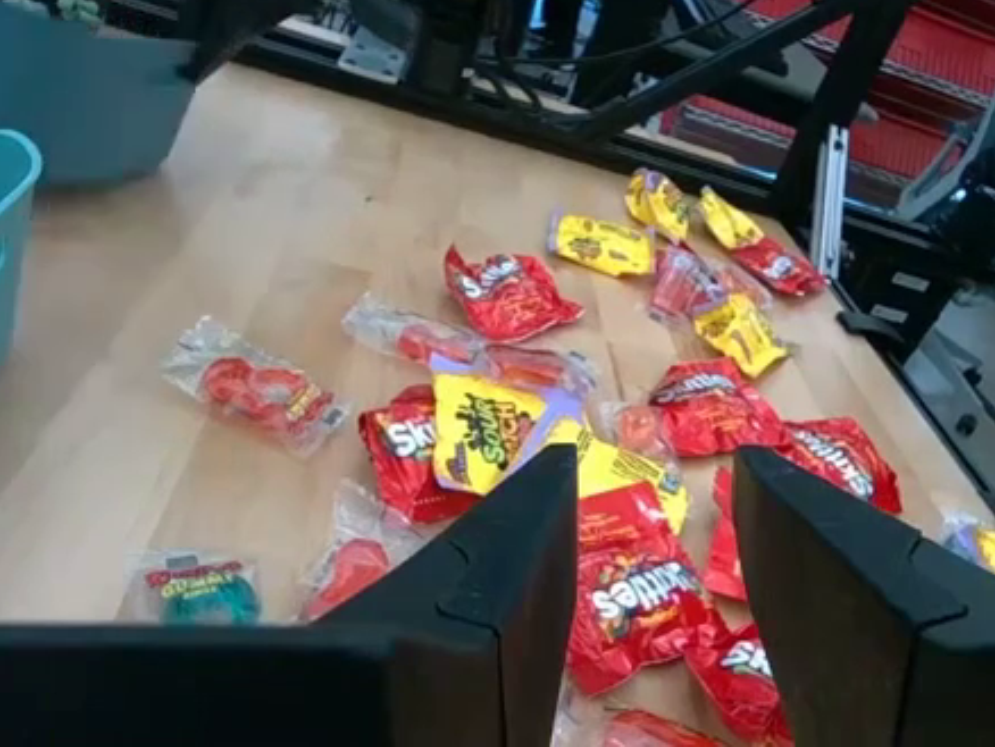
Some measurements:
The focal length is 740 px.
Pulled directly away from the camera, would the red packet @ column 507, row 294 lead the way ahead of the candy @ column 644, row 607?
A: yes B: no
A: yes

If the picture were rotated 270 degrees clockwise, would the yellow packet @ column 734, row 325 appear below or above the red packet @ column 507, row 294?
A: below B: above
B: above

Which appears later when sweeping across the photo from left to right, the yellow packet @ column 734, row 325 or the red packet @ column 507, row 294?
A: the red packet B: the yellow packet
B: the yellow packet

